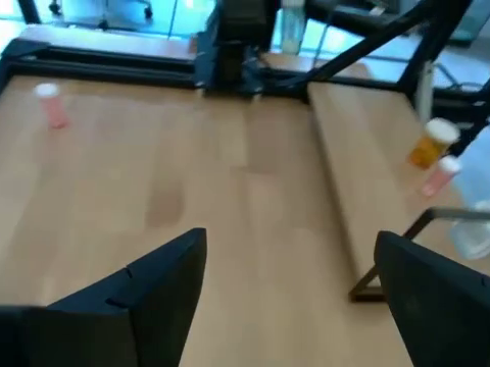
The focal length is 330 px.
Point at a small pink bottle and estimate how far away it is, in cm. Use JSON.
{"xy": [46, 91], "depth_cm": 45.0}
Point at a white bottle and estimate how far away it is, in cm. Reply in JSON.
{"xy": [481, 236], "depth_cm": 38.4}
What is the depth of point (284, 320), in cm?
36.9
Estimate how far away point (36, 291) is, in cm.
34.1
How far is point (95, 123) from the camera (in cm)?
51.2
